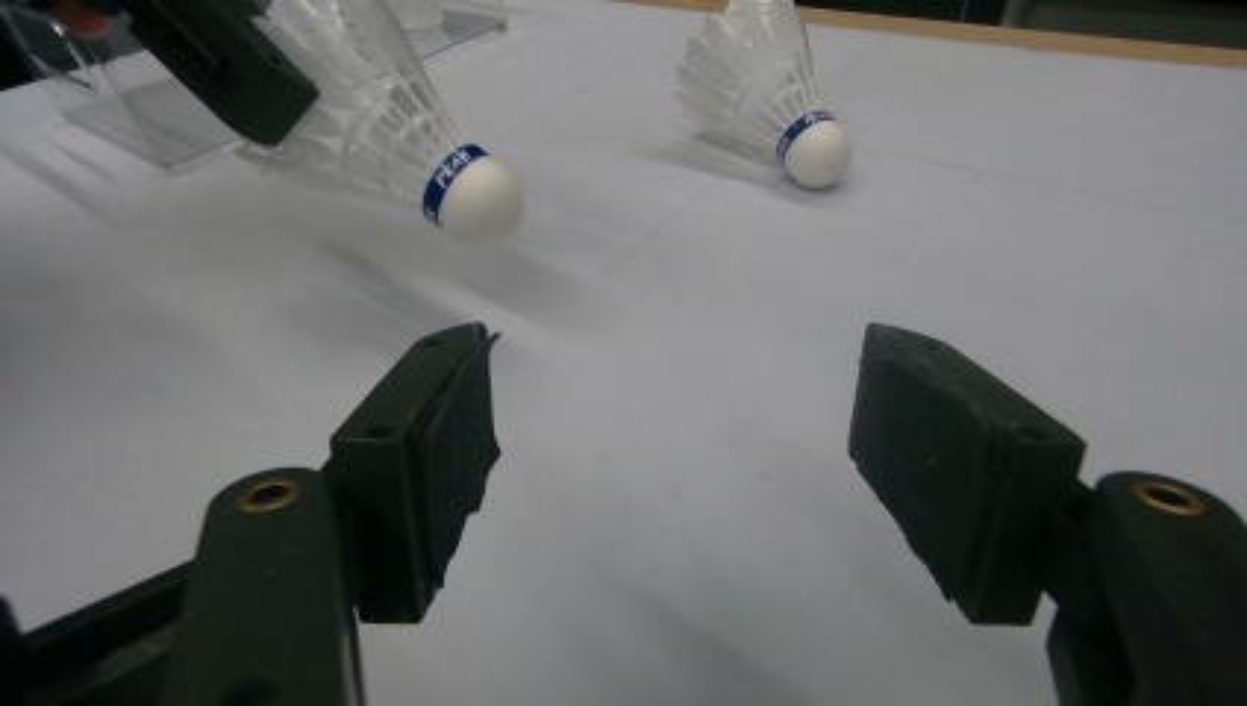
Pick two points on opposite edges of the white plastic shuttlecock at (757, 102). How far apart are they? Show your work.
Actual size: about 4.9 cm
Edge pixels: (702, 124), (811, 81)
Size in pixels = sqrt((811 - 702)^2 + (124 - 81)^2) = 117 px
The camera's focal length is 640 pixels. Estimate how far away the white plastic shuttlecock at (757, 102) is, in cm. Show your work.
Distance from the camera = focal length * actual size / size in pixels = 640 * 4.9 / 117 = 26.8 cm
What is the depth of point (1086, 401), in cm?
16.7
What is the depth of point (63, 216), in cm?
29.6
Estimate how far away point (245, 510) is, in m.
0.065
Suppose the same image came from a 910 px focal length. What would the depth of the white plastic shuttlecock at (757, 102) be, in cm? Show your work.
Distance from the camera = focal length * actual size / size in pixels = 910 * 4.9 / 117 = 38.1 cm
